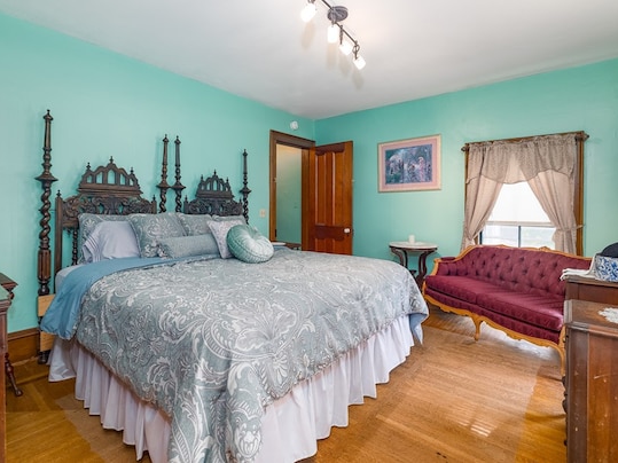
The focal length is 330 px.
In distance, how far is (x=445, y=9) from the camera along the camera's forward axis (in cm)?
245

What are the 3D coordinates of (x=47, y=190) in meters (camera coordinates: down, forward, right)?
(-0.33, 2.50, -2.09)

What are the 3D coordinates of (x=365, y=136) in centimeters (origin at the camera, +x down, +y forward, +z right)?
(-140, 490, 82)

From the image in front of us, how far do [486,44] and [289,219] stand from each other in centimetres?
395

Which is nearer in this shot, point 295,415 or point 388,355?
point 295,415

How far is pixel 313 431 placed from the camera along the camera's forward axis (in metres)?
1.61

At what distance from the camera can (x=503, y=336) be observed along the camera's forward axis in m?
3.26

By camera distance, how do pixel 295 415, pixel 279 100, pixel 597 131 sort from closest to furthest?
pixel 295 415, pixel 597 131, pixel 279 100

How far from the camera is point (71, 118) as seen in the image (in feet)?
8.83

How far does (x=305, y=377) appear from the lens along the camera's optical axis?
58.8 inches

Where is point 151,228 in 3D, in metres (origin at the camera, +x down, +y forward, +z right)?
(-0.02, 2.65, -1.31)

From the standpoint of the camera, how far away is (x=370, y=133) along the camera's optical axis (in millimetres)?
4840

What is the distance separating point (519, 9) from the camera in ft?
8.15

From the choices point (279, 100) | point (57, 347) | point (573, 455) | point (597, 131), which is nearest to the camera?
point (573, 455)

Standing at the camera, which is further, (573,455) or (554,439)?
(554,439)

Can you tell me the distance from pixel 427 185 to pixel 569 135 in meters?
1.48

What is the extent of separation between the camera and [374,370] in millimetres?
2265

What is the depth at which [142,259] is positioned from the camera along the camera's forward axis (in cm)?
239

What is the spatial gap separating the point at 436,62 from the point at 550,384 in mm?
2948

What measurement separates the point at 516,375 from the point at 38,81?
4345 millimetres

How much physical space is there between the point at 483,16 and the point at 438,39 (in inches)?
15.2

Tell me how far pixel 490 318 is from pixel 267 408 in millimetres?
2414

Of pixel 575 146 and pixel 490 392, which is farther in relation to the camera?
pixel 575 146
